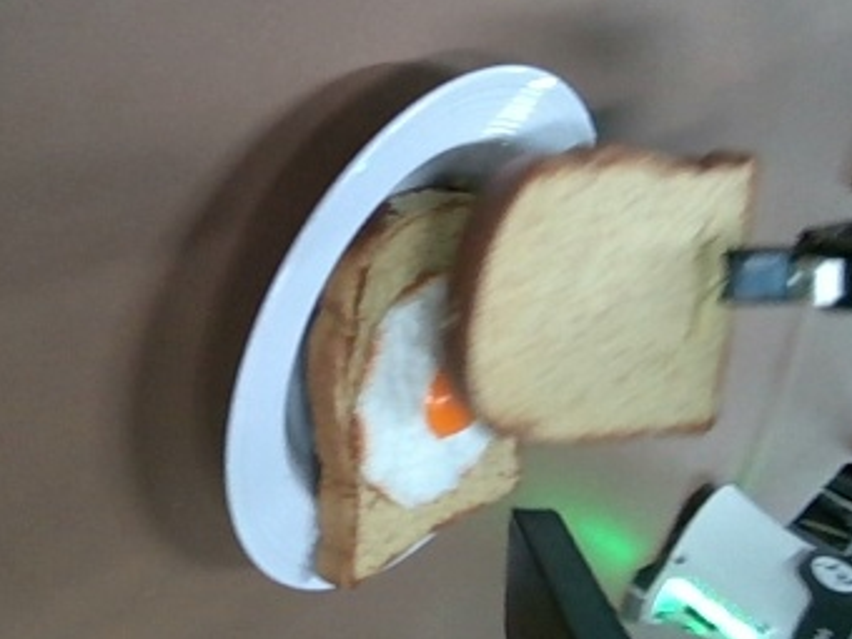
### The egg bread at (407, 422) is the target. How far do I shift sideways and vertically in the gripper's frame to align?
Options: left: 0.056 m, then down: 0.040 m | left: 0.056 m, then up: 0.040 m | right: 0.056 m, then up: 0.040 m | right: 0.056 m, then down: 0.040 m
right: 0.056 m, then down: 0.040 m

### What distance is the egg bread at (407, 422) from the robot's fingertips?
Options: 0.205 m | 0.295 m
0.205 m

